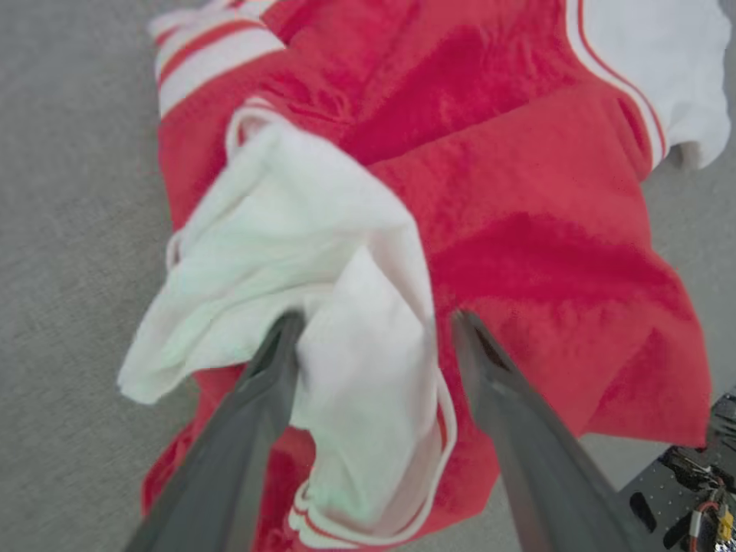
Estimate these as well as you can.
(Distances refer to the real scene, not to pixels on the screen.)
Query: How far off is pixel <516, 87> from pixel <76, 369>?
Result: 20.6 centimeters
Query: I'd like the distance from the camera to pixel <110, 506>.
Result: 13.7 centimeters
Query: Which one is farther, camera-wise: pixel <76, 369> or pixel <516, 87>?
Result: pixel <516, 87>
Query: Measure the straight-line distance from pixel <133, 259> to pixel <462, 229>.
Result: 12.3 centimeters
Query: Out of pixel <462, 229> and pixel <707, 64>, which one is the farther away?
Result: pixel <707, 64>
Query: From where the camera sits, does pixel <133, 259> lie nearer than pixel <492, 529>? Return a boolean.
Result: true
